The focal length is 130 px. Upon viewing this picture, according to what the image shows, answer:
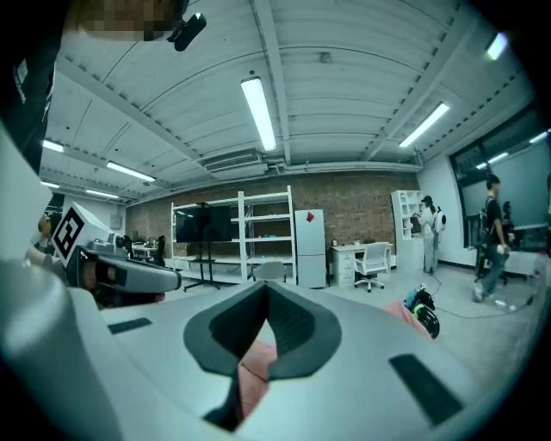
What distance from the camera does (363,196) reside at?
8.981ft

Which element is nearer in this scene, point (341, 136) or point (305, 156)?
point (341, 136)

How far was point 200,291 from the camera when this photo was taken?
2.245 m

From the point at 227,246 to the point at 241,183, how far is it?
5.594ft

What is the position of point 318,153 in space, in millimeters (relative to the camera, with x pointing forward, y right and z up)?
(2756, 1191, 1580)

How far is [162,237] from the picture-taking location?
2776mm

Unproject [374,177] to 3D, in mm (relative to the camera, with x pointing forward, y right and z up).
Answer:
(2719, 2754, 1130)

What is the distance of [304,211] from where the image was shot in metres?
2.381

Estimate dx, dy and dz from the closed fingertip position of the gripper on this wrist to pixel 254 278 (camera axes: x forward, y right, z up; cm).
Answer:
(172.7, -19.0, -81.1)

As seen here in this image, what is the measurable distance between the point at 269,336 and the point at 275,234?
2.107 m

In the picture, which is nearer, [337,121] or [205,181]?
[337,121]

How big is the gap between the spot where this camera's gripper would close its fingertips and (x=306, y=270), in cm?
246.0

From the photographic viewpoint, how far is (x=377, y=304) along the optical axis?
1.354 meters

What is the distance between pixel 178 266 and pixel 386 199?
6129mm

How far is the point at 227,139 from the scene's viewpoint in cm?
214.7

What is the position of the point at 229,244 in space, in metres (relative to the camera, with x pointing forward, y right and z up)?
(3.217, -0.975, -0.603)

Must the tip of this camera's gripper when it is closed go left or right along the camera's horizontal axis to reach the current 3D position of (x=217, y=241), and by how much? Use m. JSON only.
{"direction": "left", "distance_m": 1.000}

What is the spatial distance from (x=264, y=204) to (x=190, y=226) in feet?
5.741

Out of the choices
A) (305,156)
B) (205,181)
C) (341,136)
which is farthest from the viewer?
(205,181)

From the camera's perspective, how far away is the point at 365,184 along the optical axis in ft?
9.020

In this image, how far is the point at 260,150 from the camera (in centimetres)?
256.3

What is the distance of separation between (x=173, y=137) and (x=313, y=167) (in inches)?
112.10

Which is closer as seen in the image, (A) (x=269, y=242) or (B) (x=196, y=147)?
(B) (x=196, y=147)

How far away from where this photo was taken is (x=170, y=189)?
3556 millimetres

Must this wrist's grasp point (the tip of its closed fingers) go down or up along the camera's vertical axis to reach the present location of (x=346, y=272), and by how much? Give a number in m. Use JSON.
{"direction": "down", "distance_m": 0.949}

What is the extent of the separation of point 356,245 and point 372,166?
1887 mm

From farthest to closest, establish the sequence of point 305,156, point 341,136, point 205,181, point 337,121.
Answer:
point 205,181
point 305,156
point 341,136
point 337,121
